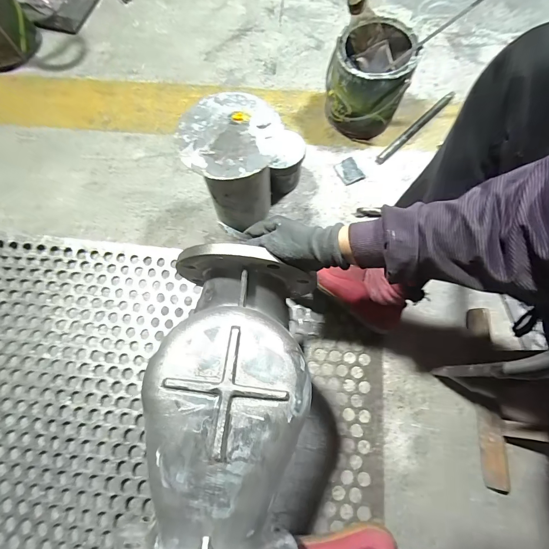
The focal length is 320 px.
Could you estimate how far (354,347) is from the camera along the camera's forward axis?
0.580 meters

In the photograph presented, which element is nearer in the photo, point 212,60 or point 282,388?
point 282,388

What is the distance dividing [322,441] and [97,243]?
56.6cm

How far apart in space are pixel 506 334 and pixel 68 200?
2.944ft

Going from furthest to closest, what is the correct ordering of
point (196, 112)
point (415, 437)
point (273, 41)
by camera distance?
1. point (273, 41)
2. point (415, 437)
3. point (196, 112)

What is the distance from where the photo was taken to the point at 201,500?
33.1 centimetres

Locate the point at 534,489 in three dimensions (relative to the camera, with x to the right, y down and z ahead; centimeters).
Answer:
(41.2, 34.2, 50.8)

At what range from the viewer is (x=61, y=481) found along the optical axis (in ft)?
1.698

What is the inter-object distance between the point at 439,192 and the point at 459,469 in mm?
449

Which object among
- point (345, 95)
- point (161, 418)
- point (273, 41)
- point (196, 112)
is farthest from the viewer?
point (273, 41)

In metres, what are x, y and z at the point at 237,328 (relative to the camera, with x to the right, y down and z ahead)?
(-0.042, 0.062, 0.368)

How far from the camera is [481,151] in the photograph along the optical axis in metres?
0.331

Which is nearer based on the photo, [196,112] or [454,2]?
[196,112]

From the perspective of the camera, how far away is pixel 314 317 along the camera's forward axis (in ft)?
1.968

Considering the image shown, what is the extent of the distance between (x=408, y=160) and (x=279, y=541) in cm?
71.7

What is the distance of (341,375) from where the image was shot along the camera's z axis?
565 millimetres

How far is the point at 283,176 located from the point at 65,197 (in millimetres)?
464

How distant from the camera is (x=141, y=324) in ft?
1.954

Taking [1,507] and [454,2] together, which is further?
[454,2]

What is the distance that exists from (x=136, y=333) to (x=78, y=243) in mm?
226

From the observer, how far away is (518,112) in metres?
0.289

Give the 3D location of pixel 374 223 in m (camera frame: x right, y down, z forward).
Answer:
(0.110, -0.056, 0.350)

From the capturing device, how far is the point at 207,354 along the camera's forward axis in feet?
1.182
